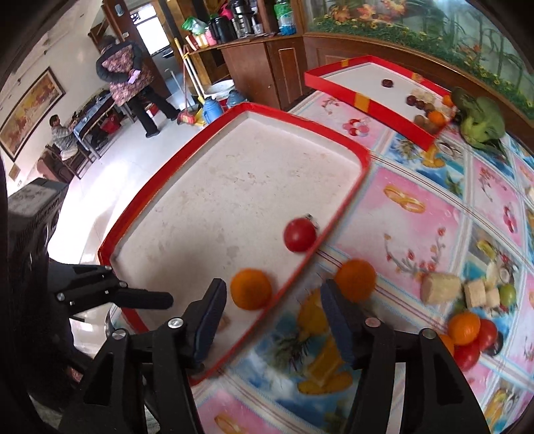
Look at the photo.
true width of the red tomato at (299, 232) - 1.1 inches
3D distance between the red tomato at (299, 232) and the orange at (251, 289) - 2.5 inches
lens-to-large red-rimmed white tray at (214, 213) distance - 8.6 inches
